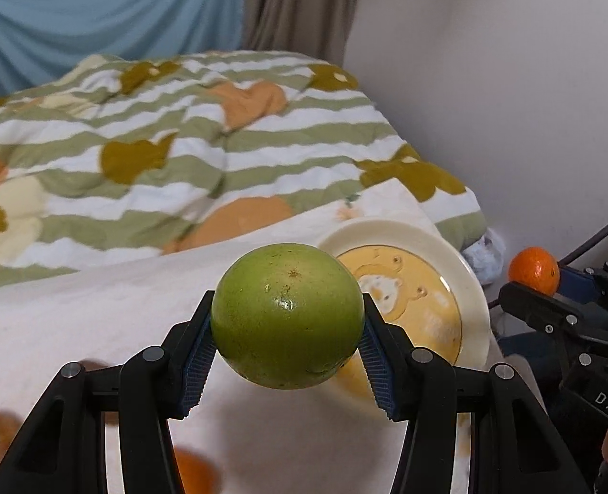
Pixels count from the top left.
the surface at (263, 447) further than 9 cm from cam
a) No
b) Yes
b
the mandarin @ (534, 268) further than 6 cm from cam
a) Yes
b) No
a
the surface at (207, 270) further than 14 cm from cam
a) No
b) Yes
b
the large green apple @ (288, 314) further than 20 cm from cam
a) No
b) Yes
a
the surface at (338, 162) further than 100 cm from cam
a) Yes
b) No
b
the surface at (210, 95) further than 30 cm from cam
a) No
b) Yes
b
